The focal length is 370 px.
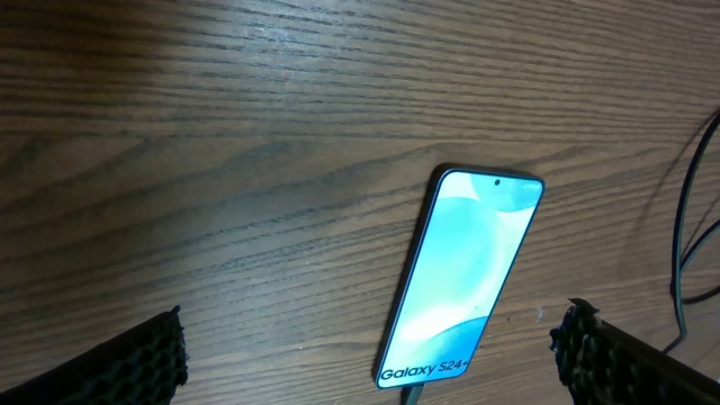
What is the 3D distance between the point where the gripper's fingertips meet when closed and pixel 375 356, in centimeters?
15.8

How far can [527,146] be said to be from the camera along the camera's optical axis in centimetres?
20.8

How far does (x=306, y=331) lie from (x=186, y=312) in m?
0.07

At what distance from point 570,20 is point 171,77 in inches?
7.43

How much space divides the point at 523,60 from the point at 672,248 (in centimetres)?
23.5

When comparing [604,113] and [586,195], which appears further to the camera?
[586,195]

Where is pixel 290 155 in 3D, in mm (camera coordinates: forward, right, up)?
(162, -31, 21)

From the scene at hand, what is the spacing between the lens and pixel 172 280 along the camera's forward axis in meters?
0.17

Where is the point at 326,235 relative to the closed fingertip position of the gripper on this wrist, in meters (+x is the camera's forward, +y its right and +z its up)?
(0.091, -0.016, 0.017)

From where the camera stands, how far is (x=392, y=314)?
22.6 cm

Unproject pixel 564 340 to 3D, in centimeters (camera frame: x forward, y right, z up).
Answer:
(9.3, 5.2, -3.5)

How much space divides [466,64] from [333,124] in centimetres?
7.0

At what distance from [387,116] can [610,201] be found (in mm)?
192

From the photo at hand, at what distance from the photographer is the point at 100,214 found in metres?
0.14

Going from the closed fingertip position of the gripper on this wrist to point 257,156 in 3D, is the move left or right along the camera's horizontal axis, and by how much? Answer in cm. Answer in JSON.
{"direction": "left", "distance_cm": 4.4}

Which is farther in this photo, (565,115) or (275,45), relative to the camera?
(565,115)

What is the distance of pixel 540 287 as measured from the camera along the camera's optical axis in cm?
27.2

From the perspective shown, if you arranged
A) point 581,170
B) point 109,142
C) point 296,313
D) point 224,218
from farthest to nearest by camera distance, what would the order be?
point 581,170 → point 296,313 → point 224,218 → point 109,142

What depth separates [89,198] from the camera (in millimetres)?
140

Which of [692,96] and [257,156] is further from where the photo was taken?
[692,96]

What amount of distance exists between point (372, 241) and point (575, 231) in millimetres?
158

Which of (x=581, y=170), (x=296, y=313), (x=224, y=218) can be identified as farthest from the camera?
(x=581, y=170)

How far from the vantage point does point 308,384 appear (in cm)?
22.7

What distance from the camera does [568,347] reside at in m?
0.09

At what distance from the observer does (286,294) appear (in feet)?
0.63

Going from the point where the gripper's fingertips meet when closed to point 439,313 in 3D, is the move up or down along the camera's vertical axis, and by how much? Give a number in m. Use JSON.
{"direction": "down", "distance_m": 0.036}

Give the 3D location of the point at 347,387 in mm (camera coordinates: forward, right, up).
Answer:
(242, -9, -122)
